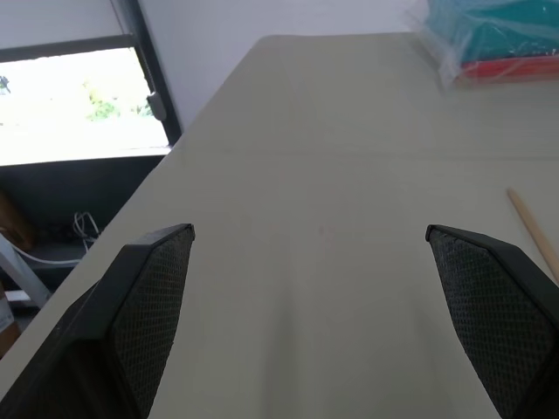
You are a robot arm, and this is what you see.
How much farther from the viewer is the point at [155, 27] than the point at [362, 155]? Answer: Roughly 56.0cm.
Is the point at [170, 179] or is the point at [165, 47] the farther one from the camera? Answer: The point at [165, 47] lies farther out.
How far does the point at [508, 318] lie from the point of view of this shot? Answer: Roughly 6.7cm from the viewpoint.
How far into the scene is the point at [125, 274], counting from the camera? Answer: The depth is 6.7cm.
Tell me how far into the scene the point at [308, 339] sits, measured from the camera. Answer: Roughly 17.7cm.
